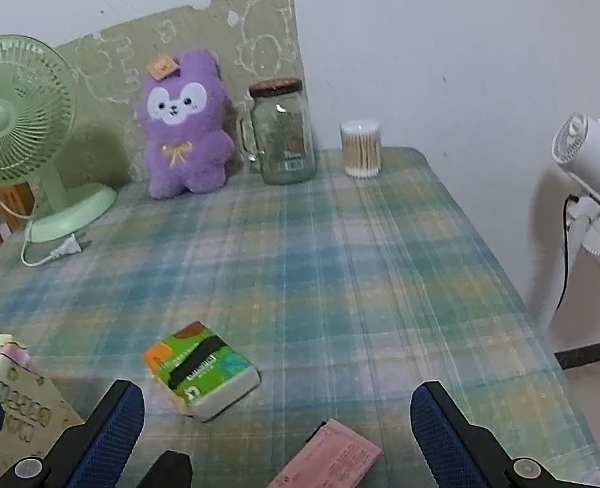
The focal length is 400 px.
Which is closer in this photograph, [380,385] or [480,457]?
[480,457]

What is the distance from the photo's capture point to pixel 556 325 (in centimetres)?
90.0

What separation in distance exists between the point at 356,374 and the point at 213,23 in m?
0.54

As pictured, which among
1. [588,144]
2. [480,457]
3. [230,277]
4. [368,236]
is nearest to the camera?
[480,457]

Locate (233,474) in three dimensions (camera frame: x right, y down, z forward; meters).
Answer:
(-0.039, 0.137, 0.206)

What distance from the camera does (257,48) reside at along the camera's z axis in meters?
0.56

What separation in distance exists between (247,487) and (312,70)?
56.3 centimetres

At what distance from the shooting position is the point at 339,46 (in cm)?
56.0

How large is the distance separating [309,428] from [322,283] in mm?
148

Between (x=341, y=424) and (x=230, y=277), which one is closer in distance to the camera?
(x=341, y=424)

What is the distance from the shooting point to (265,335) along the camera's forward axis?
1.004 feet

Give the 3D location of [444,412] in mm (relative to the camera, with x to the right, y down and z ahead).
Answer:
(39, 44, 94)

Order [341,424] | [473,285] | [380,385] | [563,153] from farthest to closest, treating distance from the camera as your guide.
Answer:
[563,153], [473,285], [380,385], [341,424]

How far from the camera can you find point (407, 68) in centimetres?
57.6

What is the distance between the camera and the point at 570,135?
49.1cm

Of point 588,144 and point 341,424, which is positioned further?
point 588,144

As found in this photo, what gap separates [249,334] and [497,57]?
59.2 cm

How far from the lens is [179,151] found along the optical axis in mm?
531

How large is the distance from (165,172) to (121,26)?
265 millimetres

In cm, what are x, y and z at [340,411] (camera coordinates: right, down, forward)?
(2.7, 10.7, 23.9)

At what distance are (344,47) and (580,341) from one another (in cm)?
102.6

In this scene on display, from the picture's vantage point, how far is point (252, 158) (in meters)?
0.63

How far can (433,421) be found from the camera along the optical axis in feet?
0.32
